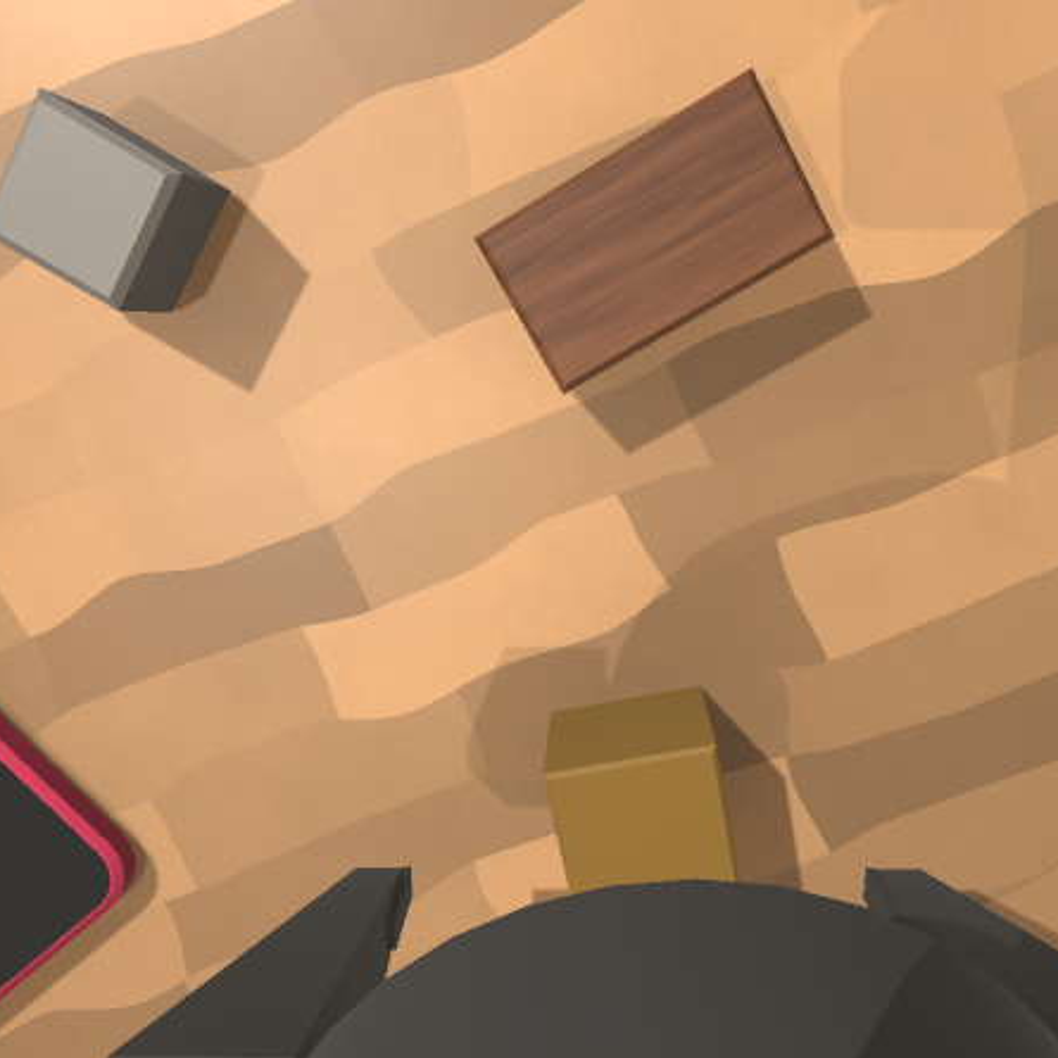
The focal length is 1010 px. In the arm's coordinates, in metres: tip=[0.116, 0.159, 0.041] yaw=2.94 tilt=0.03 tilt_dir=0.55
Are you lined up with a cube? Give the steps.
Cube: at (638, 792)
Going straight down, the gripper lands at: (635, 845)
Gap right in the picture ≈ 0.000 m
Gap up in the picture ≈ 0.010 m
Picture right, in the arm's axes = (cos(yaw), sin(yaw)) = (cos(2.94), sin(2.94)) = (-0.980, 0.200)
Picture up, in the arm's axes = (-sin(yaw), cos(yaw)) = (-0.200, -0.980)
Move = gap right · picture right + gap up · picture up = 0.000 · (-0.980, 0.200) + 0.010 · (-0.200, -0.980) = (-0.002, -0.010) m
New position = tip + move = (0.116, 0.159) + (-0.002, -0.010) = (0.114, 0.149) m
Distance to move = √((-0.002)² + (-0.010)²) = 0.010 m
Lined up (within 0.02 m)? 0.010 < 0.02, so yes
